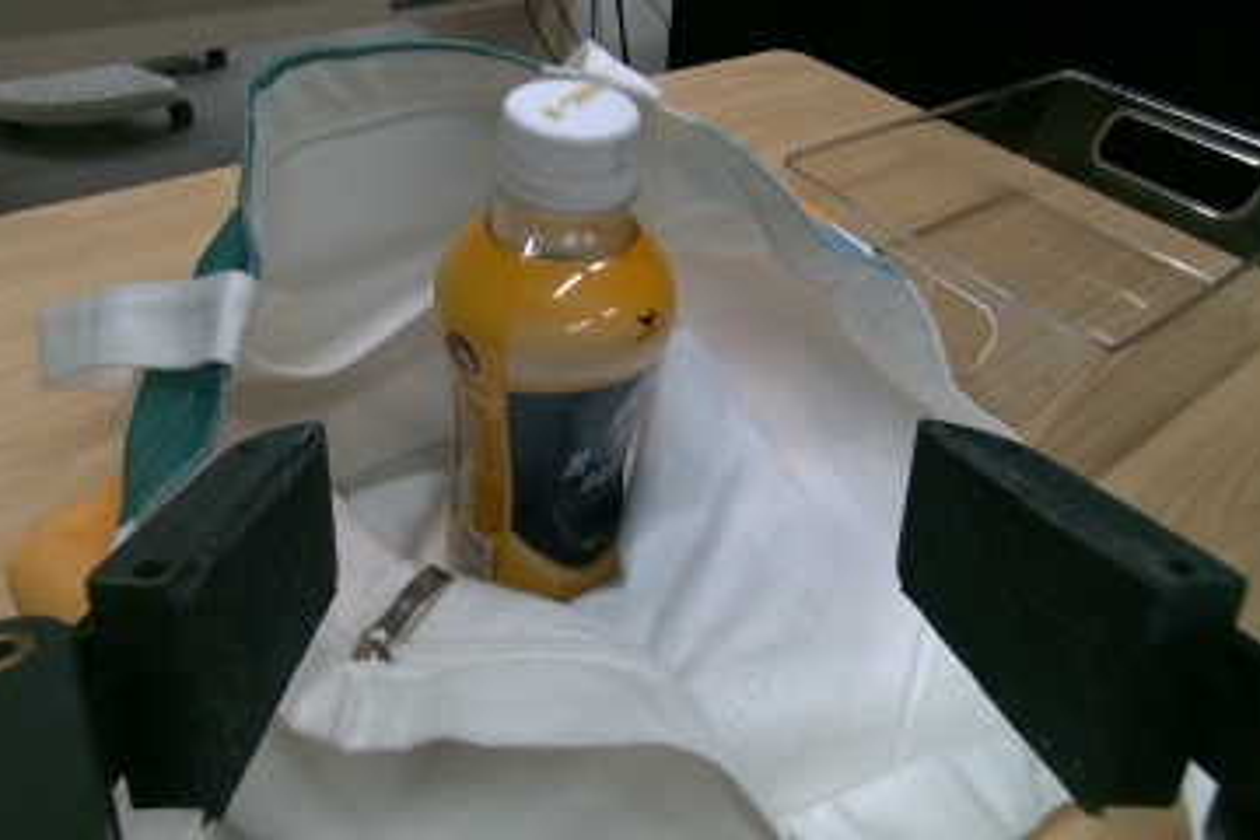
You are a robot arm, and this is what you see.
Find the depth of the white cap at [568, 127].

I'd estimate 0.150 m.

Would you say the white cap at [568, 127] is wider than 0.056 m? True or false?

false

